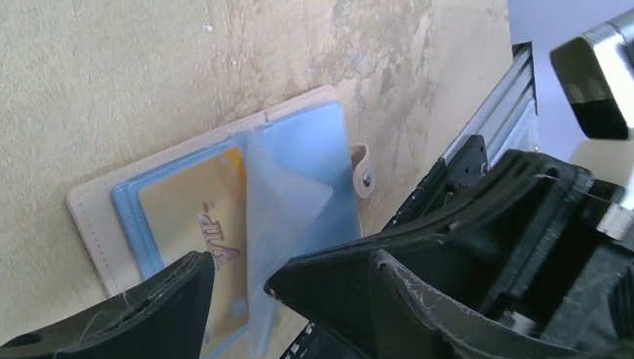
- point (404, 84) depth (from camera) (cm): 32.8
- point (265, 127) range from camera (cm): 21.4
- true distance point (404, 84) to point (628, 78) (cm): 19.4
- point (628, 78) camera distance (cm): 14.1
